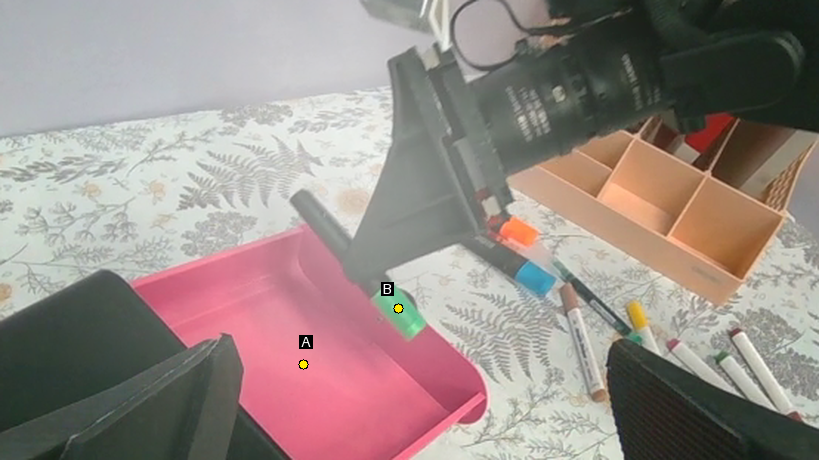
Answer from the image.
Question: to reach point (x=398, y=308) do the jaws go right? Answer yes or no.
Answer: No.

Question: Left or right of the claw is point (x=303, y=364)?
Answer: With respect to the fingers, point (x=303, y=364) is located on the left.

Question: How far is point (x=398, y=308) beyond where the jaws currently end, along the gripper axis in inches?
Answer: Depth-wise, along the approach, point (x=398, y=308) lies in front of the fingers by 5.5 in.

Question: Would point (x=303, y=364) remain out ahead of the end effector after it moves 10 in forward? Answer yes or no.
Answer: No.

